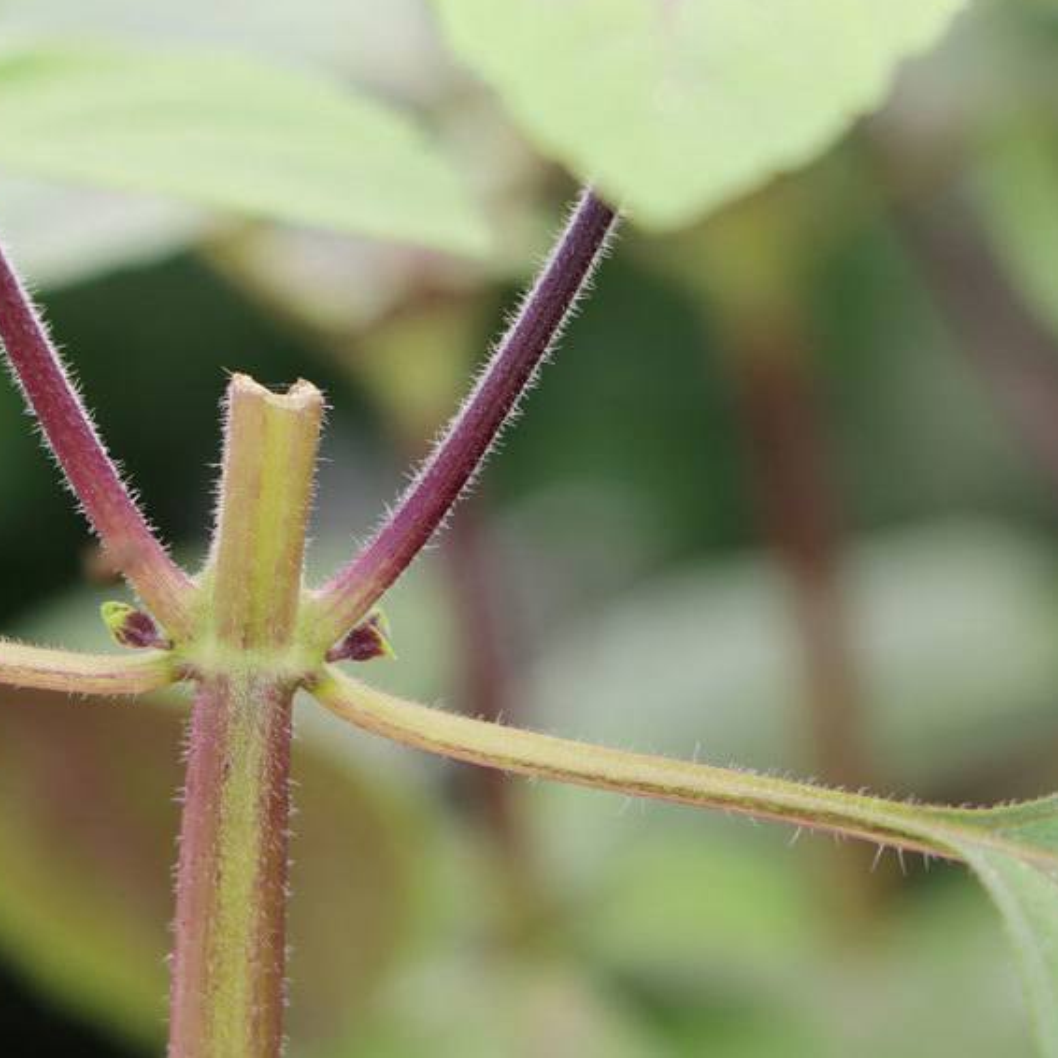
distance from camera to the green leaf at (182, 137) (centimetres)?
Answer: Roughly 18.1 centimetres
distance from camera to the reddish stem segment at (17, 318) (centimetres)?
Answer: Roughly 13.5 centimetres
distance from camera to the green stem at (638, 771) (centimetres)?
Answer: Roughly 13.2 centimetres
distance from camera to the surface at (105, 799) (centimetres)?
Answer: Roughly 24.5 centimetres
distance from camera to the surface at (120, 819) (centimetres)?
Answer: Roughly 24.6 centimetres
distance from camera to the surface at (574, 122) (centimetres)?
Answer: Roughly 10.5 centimetres
